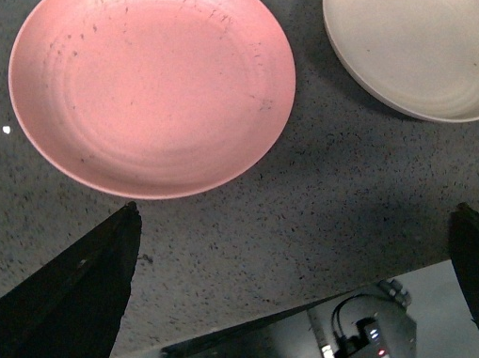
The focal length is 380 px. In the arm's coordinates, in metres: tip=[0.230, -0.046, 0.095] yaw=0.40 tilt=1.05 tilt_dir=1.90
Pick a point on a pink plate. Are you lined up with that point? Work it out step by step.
Pink plate: pixel (151, 71)
Spot straight below the gripper: (233, 299)
Error right in the picture: about -0.083 m
Error up in the picture: about 0.184 m
Picture right, in the arm's axes = (cos(yaw), sin(yaw)) = (cos(0.40), sin(0.40)) = (0.921, 0.389)
Picture up, in the arm's axes = (-sin(yaw), cos(yaw)) = (-0.389, 0.921)
Move = error right * picture right + error up * picture up = -0.083 * (0.921, 0.389) + 0.184 * (-0.389, 0.921) = (-0.148, 0.137) m
Target = tip + move = (0.230, -0.046) + (-0.148, 0.137) = (0.082, 0.091) m
Distance to move = sqrt((-0.148)^2 + 0.137^2) = 0.202 m
Lined up (within 0.02 m)? 0.202 >= 0.02, so no
